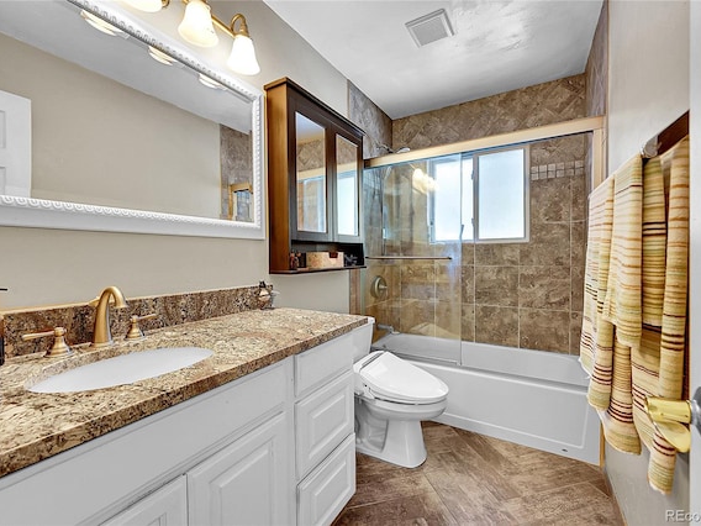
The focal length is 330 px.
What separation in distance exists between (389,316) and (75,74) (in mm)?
2423

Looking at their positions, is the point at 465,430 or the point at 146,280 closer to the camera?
the point at 146,280

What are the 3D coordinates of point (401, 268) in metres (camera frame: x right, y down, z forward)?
(0.45, 0.05, 2.89)

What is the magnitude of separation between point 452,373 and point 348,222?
1.25 m

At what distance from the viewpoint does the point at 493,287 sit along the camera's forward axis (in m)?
2.80

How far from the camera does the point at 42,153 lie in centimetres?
95

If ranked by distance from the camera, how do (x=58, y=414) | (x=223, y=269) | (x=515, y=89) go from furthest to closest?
(x=515, y=89) → (x=223, y=269) → (x=58, y=414)

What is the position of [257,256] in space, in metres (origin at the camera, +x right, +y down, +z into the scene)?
(-0.48, -0.04, 1.67)

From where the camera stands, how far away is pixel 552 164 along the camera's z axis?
257 cm

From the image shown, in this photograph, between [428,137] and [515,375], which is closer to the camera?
[515,375]

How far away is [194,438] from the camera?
749 mm

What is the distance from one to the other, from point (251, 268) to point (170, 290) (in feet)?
1.38

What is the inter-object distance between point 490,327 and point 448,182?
1286mm

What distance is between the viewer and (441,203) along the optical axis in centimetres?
267

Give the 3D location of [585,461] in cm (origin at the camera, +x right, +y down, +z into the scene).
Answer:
(131, 110, 181)

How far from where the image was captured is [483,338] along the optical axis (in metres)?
2.81

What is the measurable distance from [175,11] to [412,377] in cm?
209

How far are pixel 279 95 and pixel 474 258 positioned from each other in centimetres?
206

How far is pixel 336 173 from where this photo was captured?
2.09 metres

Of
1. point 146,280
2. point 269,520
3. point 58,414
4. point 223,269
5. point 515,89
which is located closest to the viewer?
point 58,414

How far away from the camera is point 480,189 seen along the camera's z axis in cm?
284

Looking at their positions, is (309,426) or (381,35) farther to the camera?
(381,35)

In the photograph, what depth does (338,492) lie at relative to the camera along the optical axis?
1.35 m
